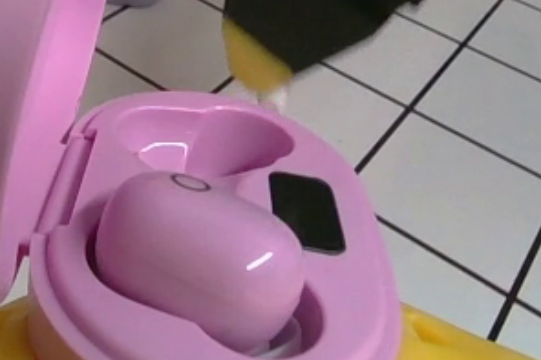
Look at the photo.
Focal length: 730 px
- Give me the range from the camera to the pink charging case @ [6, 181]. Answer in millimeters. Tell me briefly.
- From the viewpoint of this photo, the pink charging case @ [6, 181] is 66 millimeters away.
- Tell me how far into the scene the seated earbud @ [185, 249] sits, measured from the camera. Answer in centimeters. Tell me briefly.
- The camera is separated from the seated earbud @ [185, 249] by 6.8 centimeters.
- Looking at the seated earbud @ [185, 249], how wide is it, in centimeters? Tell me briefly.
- The physical width of the seated earbud @ [185, 249] comes out to 1.3 centimeters.
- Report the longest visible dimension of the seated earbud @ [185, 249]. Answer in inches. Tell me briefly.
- At its longest, the seated earbud @ [185, 249] measures roughly 0.8 inches.
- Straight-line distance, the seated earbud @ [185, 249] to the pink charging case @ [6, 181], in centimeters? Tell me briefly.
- As the crow flies, the seated earbud @ [185, 249] to the pink charging case @ [6, 181] is 1.8 centimeters.
